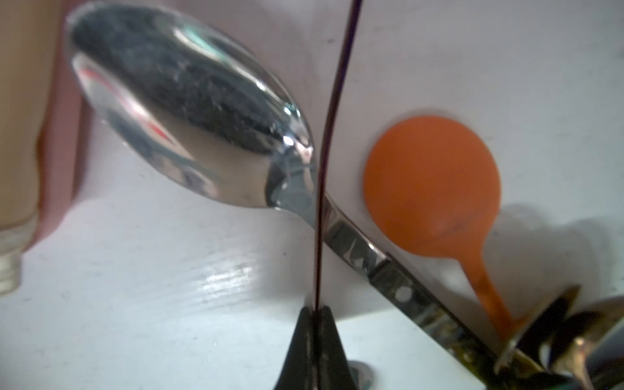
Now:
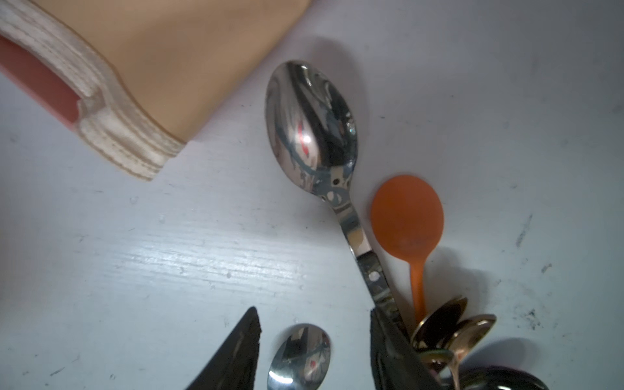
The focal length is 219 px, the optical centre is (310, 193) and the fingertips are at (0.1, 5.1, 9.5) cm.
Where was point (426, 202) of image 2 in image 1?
[457, 150]
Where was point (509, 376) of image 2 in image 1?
out of view
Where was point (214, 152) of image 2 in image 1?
[119, 203]
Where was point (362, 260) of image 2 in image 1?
[377, 279]
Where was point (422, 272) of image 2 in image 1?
[483, 263]
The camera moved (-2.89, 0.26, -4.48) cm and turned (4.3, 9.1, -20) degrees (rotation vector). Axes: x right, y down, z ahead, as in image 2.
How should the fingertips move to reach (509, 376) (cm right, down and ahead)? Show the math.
In image 1: out of view, so can't triangulate
Depth by eye ≈ 14.5 cm
Right of the camera ≈ 13.2 cm
Down from the camera ≈ 11.3 cm
Offset = (right, down, depth) − fingertips = (13.2, 11.3, 14.5) − (0.1, 5.1, 9.5) = (13.1, 6.2, 5.0) cm
Between the fingers? no
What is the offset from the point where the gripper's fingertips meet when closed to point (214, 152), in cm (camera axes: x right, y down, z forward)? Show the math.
In image 1: (119, 203)
Lens distortion: small
Corrected for the turn = (119, 203) rotated by (-4.3, -9.1, 20) degrees = (56, 138)
Shift in x = 56 − 214 = -158 px
Pixels from centre = 56 − 310 = -254 px
Depth = (focal length × move right − pixels from centre × move ahead) ÷ shift = (219 × (-2.89) − (-254) × (-4.48)) ÷ (-158) = (-632.91 − 1137.92) ÷ (-158) = -1770.83 ÷ (-158) = 11.2 cm
Right of the camera = (x − centre x) × depth ÷ focal length = (214 − 310) × 11.2 ÷ 219 = -4.9 cm
Down from the camera = (y − centre y) × depth ÷ focal length = (152 − 193) × 11.2 ÷ 219 = -2.1 cm
Offset = (right, down, depth) − fingertips = (-4.9, -2.1, 11.2) − (0.1, 5.1, 9.5) = (-5.0, -7.2, 1.7) cm
Between the fingers? no
